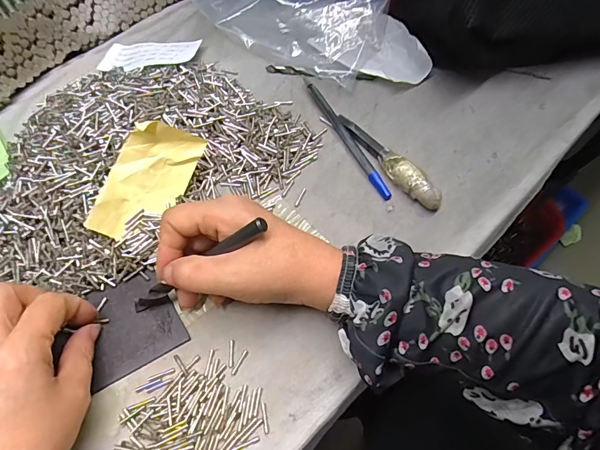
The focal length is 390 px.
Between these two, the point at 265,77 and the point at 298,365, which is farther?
the point at 265,77

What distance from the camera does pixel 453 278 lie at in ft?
0.749

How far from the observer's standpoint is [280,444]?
0.240 meters

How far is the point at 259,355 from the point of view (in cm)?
26.4

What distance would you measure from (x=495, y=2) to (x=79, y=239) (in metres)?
0.368

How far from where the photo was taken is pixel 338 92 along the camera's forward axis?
1.184 ft

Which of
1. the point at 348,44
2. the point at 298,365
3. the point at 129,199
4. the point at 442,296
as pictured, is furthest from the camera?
the point at 348,44

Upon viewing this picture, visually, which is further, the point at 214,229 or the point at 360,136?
the point at 360,136

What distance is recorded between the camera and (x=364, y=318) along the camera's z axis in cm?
22.1

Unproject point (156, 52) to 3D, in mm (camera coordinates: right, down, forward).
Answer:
(-137, -165, 375)

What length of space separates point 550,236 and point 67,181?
104.1 centimetres

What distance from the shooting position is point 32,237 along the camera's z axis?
0.287 metres

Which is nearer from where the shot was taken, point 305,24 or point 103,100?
point 103,100

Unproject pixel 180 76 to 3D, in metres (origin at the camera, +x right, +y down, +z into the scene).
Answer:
(-0.106, -0.132, 0.348)

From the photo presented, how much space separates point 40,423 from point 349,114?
30.5 centimetres

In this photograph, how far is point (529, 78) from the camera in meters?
0.362

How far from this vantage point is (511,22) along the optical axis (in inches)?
13.05

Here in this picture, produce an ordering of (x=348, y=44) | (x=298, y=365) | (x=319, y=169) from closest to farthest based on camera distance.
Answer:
1. (x=298, y=365)
2. (x=319, y=169)
3. (x=348, y=44)

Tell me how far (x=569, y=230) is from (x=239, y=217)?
1.059 meters

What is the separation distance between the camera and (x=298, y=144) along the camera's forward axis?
1.076 feet

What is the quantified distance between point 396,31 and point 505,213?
0.196m

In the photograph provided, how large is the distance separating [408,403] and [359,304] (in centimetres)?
21.5

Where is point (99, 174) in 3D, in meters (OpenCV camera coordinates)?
(-0.154, -0.039, 0.301)
